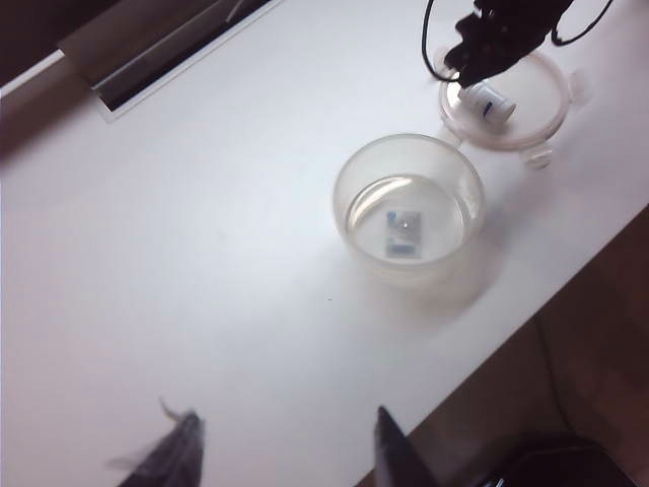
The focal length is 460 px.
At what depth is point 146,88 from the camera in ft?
2.127

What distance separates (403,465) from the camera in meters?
0.078

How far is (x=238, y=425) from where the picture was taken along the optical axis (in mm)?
476

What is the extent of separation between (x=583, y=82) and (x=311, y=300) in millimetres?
437

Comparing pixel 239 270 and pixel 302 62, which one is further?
pixel 302 62

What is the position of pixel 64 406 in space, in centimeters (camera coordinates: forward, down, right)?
(50.2, 17.5, -29.2)

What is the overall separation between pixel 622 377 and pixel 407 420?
0.967m

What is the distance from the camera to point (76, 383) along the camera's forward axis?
50.9 cm

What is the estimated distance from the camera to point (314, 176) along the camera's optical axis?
574mm

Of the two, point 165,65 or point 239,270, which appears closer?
point 239,270

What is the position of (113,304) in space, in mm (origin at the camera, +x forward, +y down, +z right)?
(538, 70, -256)

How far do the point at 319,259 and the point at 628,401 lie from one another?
3.373 ft

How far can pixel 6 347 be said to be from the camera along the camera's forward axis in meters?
0.532

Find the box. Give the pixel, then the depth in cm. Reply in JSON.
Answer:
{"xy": [410, 207], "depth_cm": 54.6}

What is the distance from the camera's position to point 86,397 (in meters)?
0.502

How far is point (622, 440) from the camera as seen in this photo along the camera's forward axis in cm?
110.8

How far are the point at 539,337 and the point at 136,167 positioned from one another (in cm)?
105.7

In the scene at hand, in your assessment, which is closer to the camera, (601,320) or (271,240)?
(271,240)
